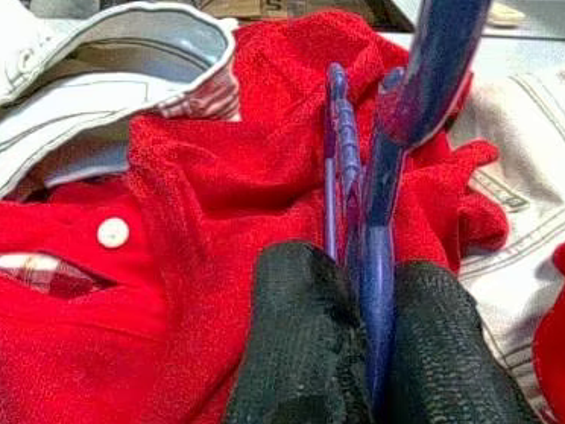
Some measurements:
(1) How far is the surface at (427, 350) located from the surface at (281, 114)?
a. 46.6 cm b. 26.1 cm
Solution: b. 26.1 cm
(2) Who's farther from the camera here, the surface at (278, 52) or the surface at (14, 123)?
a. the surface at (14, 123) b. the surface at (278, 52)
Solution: b. the surface at (278, 52)
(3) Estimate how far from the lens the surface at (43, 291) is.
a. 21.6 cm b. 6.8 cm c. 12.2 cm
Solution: a. 21.6 cm
